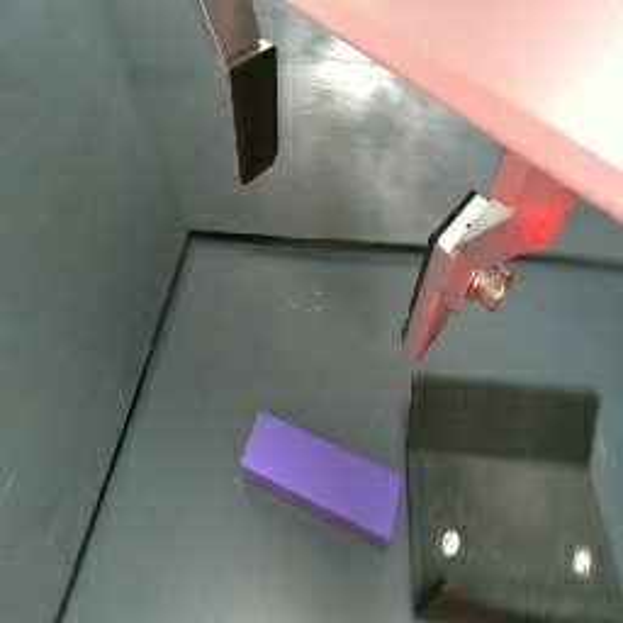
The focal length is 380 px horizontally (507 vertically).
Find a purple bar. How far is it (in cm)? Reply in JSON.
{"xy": [358, 495], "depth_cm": 23.6}
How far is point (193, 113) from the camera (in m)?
0.36
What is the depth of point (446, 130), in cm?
33.8
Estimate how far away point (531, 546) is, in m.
0.23
